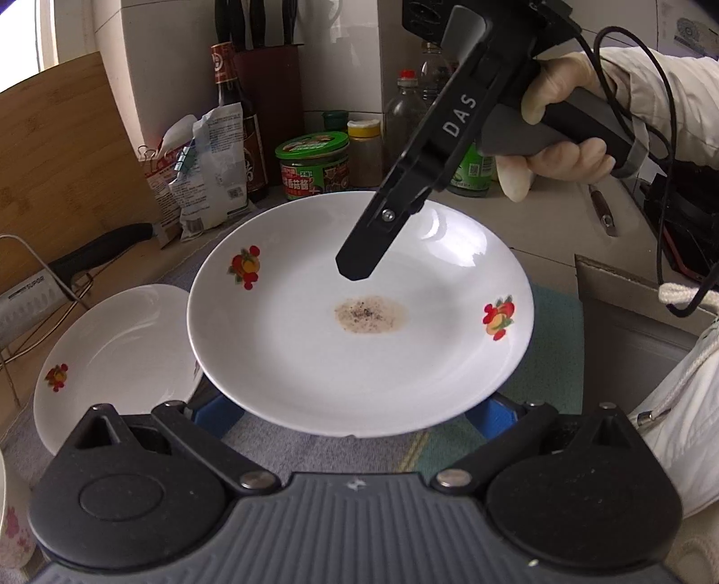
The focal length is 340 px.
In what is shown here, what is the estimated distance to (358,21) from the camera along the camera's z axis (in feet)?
1.195

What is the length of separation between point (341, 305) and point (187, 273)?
0.776 feet

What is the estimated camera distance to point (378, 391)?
147mm

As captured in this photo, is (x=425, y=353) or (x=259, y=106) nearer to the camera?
(x=425, y=353)

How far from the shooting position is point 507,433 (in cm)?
7.6

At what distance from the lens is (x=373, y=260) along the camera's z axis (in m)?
0.145

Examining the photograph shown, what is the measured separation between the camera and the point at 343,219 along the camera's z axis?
0.227 meters

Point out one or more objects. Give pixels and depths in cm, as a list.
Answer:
- white plate (360, 351): 16.5 cm

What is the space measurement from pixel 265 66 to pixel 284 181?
0.609 feet

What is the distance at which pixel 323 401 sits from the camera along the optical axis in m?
0.138

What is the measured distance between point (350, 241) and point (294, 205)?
0.094 m

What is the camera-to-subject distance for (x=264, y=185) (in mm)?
465

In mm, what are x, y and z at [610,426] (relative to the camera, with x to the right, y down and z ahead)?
(74, 36, 72)

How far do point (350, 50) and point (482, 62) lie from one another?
41.7 cm

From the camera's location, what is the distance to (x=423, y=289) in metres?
0.196

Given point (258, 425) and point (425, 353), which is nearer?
point (425, 353)

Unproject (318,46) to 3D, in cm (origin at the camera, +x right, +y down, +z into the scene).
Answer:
(-6.0, -40.3, 41.6)

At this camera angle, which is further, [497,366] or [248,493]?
[497,366]
